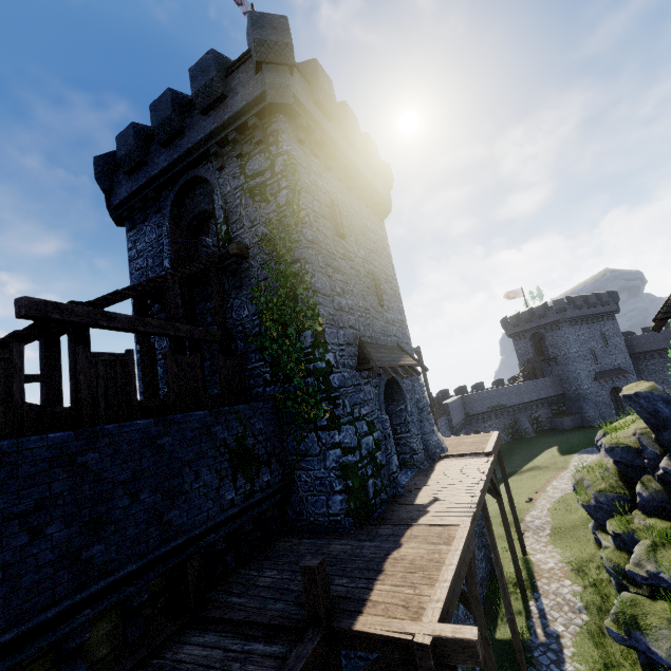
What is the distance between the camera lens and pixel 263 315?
11474 mm

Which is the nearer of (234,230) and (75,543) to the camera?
(75,543)

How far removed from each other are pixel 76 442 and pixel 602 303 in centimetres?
5972

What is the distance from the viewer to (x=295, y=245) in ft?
36.7

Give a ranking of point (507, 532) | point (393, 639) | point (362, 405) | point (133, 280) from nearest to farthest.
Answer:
point (393, 639) < point (362, 405) < point (507, 532) < point (133, 280)

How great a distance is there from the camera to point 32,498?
5031mm

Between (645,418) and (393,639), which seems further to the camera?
(645,418)

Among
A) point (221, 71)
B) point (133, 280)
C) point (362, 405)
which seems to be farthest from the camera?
point (133, 280)

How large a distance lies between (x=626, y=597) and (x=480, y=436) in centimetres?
886

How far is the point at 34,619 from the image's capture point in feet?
15.4

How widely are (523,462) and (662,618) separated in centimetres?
2894

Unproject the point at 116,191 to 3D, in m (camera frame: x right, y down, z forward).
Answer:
(-10.34, -6.79, 16.01)

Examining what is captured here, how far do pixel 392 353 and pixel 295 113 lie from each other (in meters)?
9.99

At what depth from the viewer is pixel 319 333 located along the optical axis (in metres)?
10.6

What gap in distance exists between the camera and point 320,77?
44.0 ft

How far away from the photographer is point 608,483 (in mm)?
15148

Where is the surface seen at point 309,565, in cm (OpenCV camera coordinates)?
(-45, 395, 579)

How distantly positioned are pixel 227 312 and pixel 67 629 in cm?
912

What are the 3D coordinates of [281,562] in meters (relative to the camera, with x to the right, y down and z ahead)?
(-1.32, 5.57, 8.28)

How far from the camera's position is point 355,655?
7928 mm

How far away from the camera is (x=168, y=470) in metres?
7.10

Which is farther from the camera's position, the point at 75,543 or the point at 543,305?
the point at 543,305

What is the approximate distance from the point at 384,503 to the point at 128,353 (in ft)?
29.3
